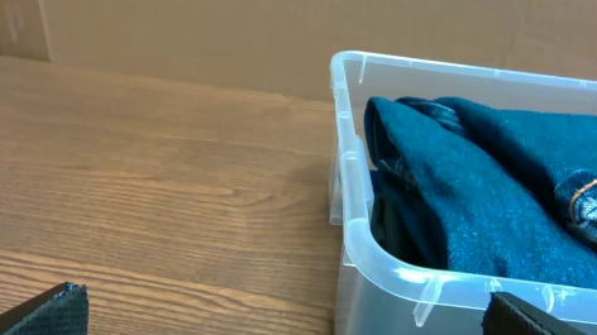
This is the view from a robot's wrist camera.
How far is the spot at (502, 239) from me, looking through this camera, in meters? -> Approximately 0.180 meters.
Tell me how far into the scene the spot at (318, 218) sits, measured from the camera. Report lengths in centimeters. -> The camera is 38.4 centimeters from the spot at (318, 218).
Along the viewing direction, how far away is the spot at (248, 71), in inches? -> About 24.3 inches.
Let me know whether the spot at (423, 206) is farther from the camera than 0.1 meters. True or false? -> true
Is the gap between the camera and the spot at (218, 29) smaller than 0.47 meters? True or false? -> false
